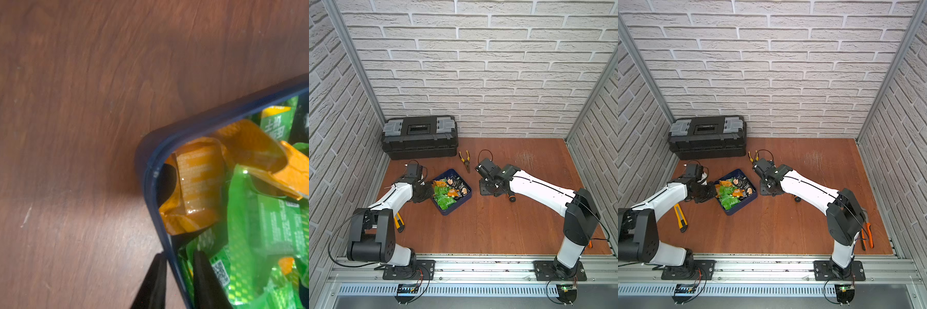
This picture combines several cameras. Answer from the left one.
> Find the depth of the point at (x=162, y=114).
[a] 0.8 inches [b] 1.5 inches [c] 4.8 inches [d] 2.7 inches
[c] 4.8 inches
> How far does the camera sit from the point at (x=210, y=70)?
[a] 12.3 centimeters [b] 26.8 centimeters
[a] 12.3 centimeters
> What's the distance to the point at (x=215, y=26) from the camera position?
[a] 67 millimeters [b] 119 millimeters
[b] 119 millimeters
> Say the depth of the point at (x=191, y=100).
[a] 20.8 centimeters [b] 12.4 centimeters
[b] 12.4 centimeters
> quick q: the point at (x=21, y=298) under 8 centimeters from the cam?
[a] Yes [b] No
[b] No
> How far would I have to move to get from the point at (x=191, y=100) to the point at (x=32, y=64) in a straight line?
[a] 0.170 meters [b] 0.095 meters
[b] 0.095 meters
